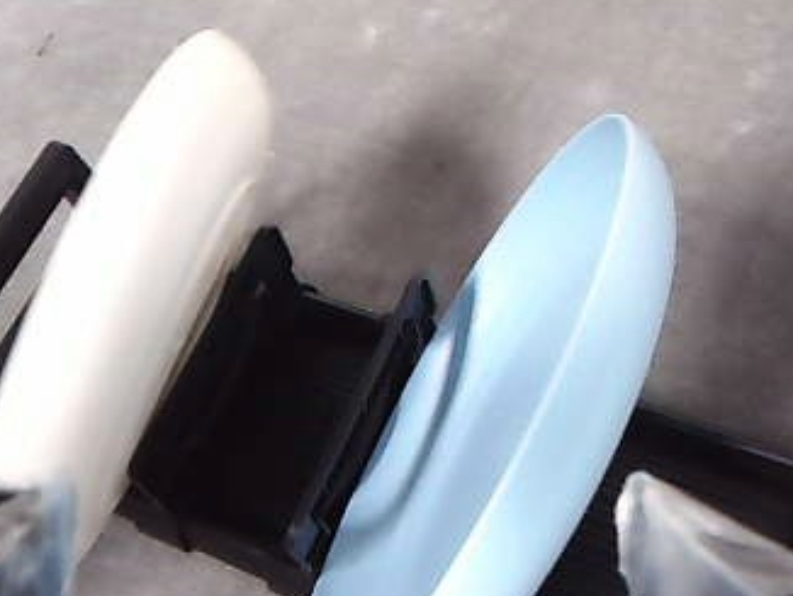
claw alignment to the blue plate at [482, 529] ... 1.1 inches to the right, 2.1 inches down
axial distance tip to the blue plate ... 3.1 inches
